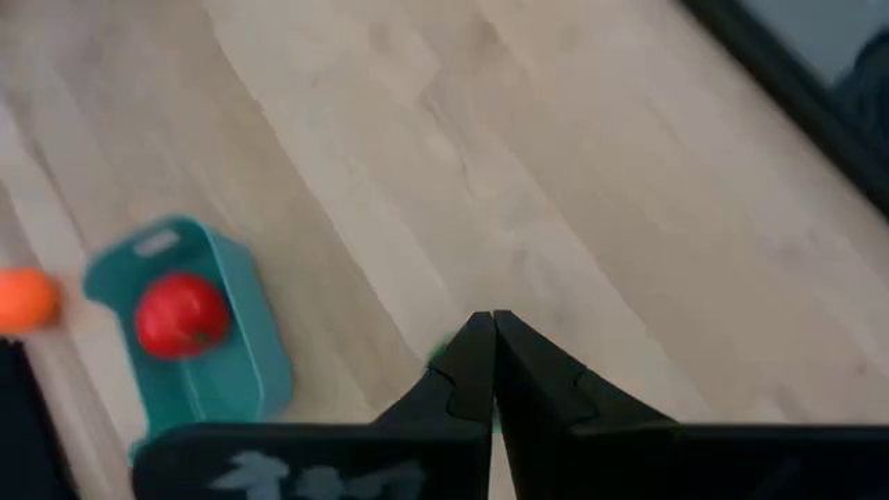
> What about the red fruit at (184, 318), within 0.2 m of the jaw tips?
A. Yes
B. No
B.
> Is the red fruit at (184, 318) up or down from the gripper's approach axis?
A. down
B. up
A.
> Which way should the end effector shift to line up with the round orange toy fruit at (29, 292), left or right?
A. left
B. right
A.
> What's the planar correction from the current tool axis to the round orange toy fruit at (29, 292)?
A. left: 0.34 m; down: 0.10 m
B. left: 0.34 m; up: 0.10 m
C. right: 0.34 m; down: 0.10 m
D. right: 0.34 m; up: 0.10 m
A.
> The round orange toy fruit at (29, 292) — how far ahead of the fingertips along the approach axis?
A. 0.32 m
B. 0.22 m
B.
